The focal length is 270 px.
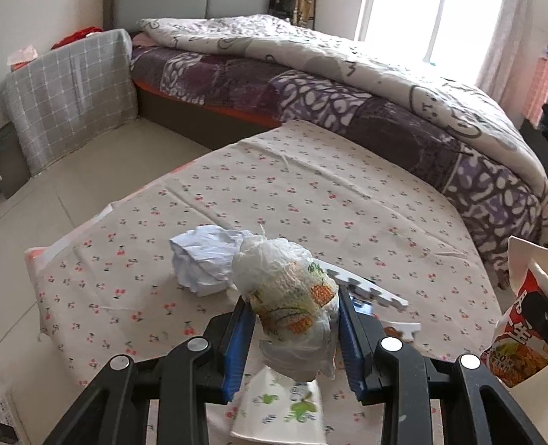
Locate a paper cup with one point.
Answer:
(283, 414)

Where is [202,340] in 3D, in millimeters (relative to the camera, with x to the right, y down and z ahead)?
(-23, 37, 77)

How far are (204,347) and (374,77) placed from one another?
73.5 cm

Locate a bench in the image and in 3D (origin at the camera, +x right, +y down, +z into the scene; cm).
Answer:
(343, 202), at (11.6, -3.3, 43.3)

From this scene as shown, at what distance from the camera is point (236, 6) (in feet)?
5.264

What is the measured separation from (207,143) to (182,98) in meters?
0.211

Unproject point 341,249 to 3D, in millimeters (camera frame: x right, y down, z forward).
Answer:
(95, 38, 370)

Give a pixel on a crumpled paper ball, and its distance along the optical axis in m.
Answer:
(205, 259), 0.273 m

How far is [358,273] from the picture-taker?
343 millimetres

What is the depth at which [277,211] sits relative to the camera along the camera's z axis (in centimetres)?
41.2

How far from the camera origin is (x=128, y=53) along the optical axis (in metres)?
0.967

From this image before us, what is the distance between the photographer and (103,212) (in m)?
0.383

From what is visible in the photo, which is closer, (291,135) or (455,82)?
(291,135)

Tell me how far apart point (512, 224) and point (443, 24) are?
7.690 feet

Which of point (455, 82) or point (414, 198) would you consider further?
point (455, 82)

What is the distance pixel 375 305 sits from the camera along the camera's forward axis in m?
0.309

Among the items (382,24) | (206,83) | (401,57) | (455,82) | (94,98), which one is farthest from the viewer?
(382,24)

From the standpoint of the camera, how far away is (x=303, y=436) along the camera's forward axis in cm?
16.9

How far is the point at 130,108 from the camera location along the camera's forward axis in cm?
115.5

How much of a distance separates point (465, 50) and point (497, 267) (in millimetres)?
2308

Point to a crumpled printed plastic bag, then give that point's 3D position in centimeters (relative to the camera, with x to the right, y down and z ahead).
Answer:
[291, 302], at (0.6, 2.9, 9.5)
